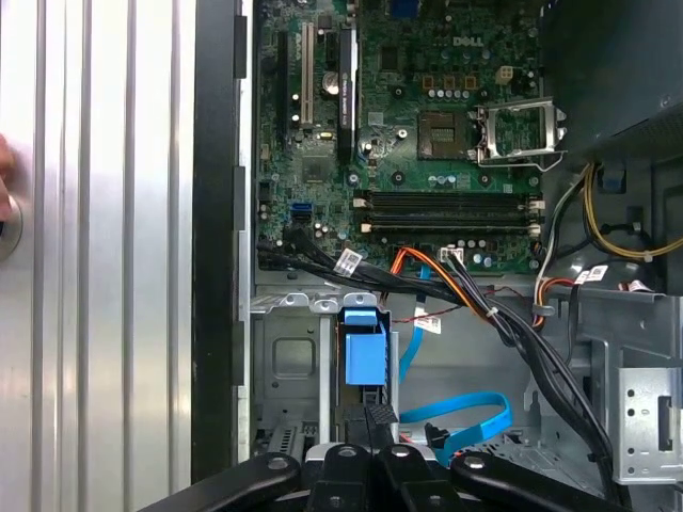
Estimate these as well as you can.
Input: How far off is pixel [477, 411] from whoever took this picture? Measure in mm. Leave out the unit.
Output: 380
Input: How far is pixel [379, 264] located from pixel [510, 458]? Measure in mm. Leave out the unit.
Output: 189
Input: Tell me the distance from the viewpoint to pixel [379, 264]. Measure in mm. Leave out the unit.
Output: 357
Input: Find out if pixel [515, 337] is farther than 700 millimeters from the camera
Answer yes or no.
Output: No
Input: Is the separation between pixel [604, 380] and the camera under 500 millimeters? Answer yes or no.
Output: Yes
